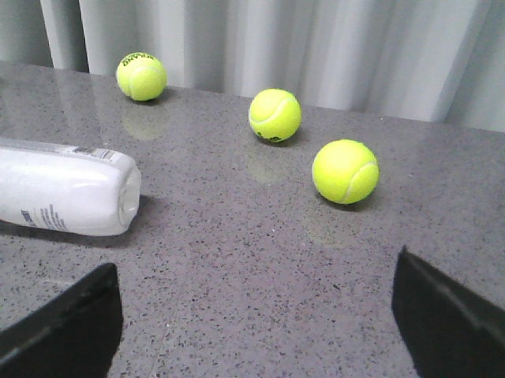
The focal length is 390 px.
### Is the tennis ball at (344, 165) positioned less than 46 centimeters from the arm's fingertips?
yes

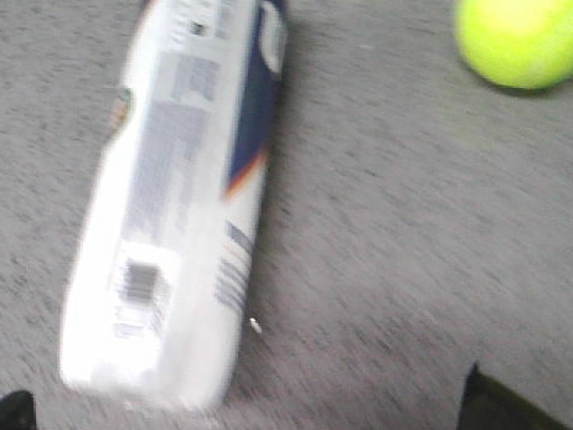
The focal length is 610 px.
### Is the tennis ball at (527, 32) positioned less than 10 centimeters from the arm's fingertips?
no

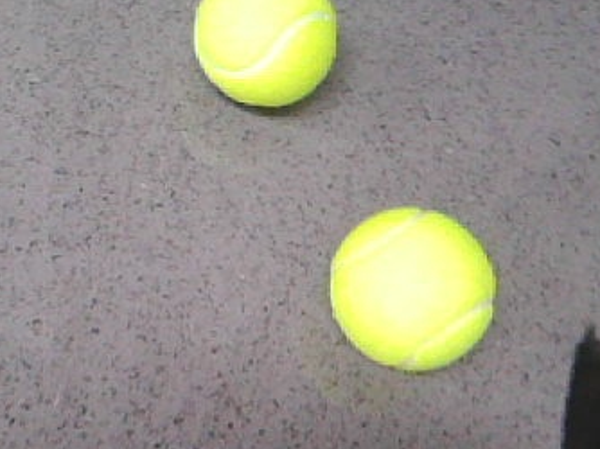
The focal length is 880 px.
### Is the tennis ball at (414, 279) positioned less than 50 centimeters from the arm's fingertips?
yes

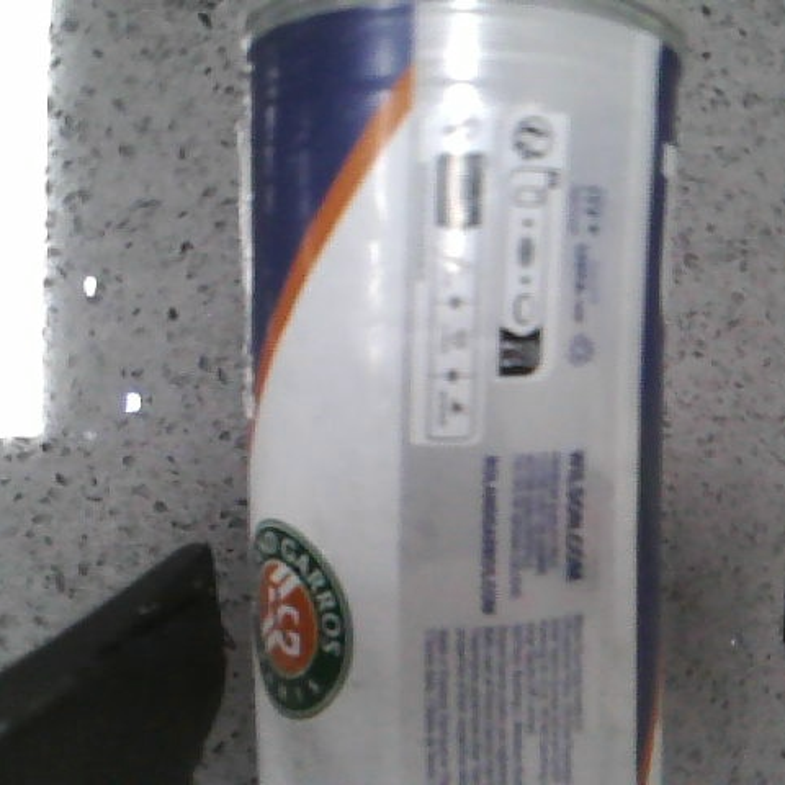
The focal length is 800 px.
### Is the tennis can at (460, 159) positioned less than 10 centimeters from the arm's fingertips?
yes

